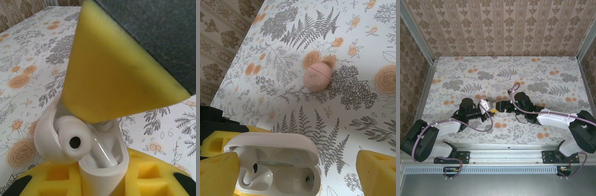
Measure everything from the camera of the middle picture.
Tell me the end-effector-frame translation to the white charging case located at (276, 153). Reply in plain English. That's 1.3 cm left, 0.1 cm up and 0.4 cm forward.
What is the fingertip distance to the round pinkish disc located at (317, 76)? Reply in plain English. That's about 17.3 cm.
